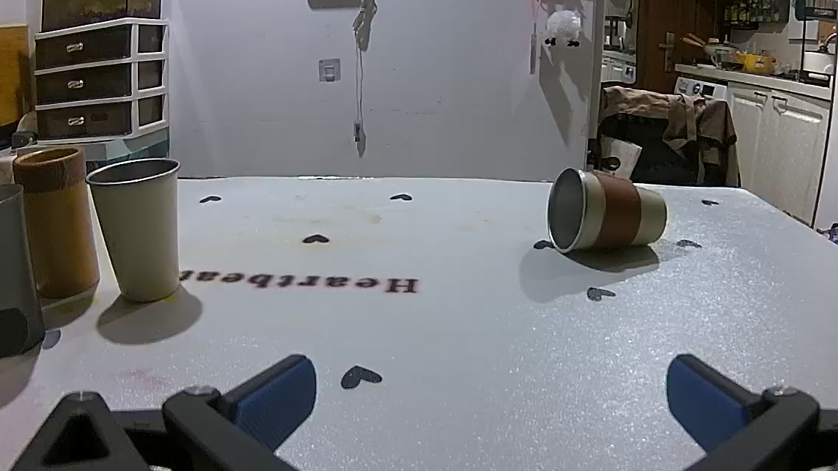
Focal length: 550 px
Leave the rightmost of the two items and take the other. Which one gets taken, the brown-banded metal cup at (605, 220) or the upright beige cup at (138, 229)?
The upright beige cup

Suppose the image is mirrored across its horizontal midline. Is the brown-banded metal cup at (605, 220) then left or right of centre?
Right

